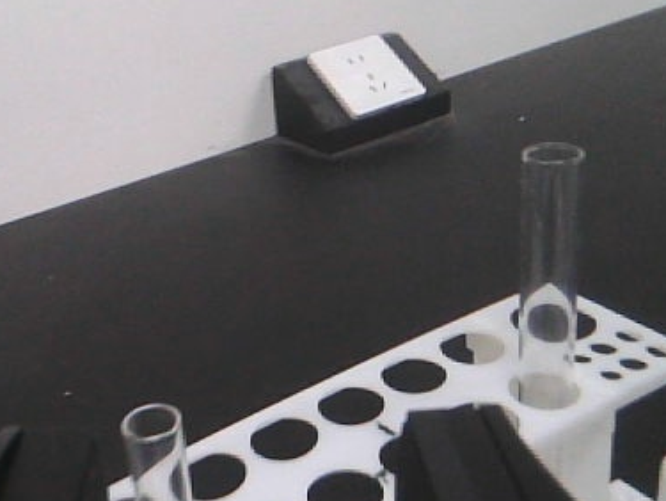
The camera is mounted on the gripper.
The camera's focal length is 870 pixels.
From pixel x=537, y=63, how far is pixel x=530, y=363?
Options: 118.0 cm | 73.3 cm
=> 73.3 cm
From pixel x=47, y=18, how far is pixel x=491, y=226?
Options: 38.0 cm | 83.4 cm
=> 38.0 cm
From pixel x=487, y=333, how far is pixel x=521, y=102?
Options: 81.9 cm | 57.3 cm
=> 57.3 cm
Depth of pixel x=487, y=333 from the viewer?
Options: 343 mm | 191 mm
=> 343 mm
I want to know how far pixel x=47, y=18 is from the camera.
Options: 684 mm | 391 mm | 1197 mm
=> 684 mm
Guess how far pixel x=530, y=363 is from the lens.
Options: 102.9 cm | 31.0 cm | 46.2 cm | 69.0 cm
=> 31.0 cm
